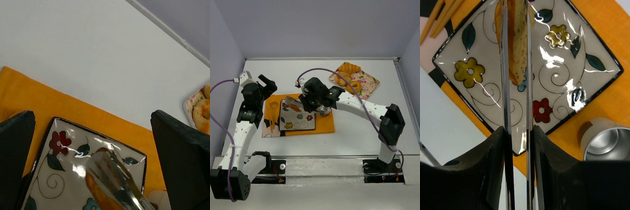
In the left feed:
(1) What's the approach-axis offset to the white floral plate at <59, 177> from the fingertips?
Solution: About 22 mm.
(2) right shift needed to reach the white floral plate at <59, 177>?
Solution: No.
